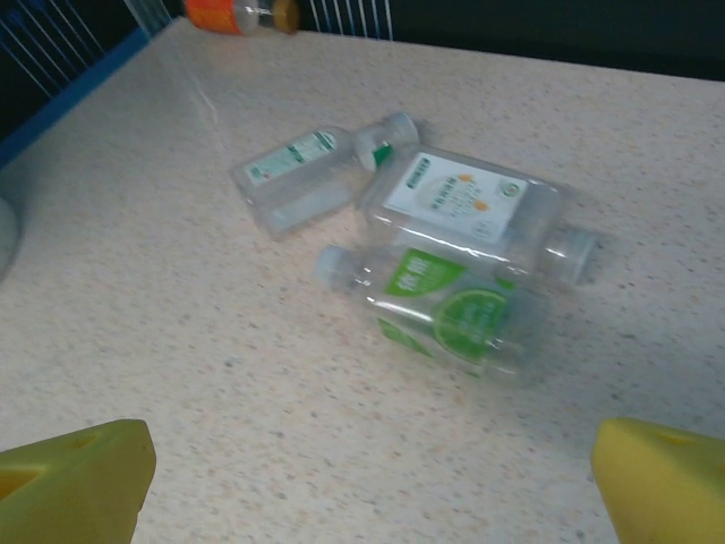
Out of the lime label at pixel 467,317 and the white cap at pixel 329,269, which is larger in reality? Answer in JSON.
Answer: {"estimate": "lime label"}
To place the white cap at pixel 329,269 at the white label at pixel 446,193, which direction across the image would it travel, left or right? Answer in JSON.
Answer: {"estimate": "right"}
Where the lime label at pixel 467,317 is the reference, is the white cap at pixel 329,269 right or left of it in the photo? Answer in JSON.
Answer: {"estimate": "left"}
